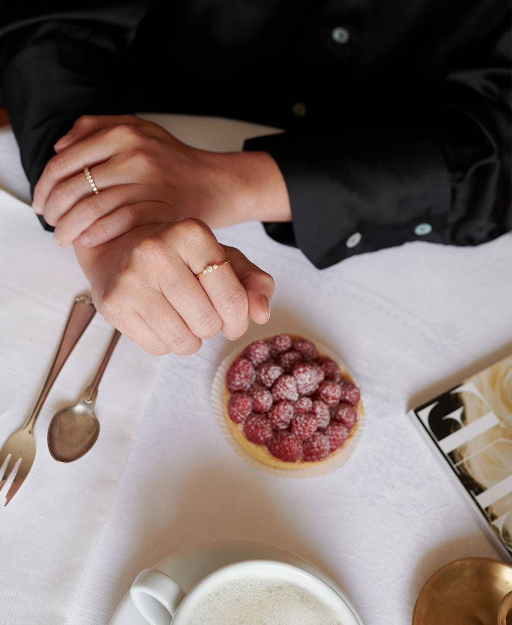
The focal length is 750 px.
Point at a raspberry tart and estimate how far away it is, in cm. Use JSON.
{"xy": [291, 405], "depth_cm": 49.9}
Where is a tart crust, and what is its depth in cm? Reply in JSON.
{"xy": [263, 449], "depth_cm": 49.8}
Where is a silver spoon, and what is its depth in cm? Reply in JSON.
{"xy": [78, 419], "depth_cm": 49.2}
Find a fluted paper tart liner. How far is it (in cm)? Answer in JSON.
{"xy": [261, 451], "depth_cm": 49.7}
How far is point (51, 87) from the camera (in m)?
0.571
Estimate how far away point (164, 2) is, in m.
0.640
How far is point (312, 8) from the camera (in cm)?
63.8
